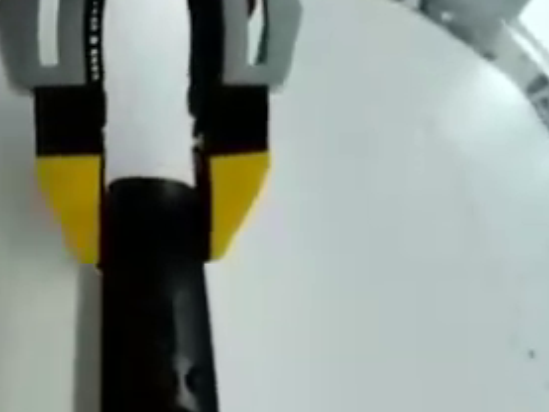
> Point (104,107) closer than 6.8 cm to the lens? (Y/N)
N
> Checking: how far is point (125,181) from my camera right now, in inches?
6.2
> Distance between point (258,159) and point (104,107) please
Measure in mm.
52
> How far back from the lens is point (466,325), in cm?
24.6
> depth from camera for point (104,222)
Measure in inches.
5.4
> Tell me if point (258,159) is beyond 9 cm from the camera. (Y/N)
Y
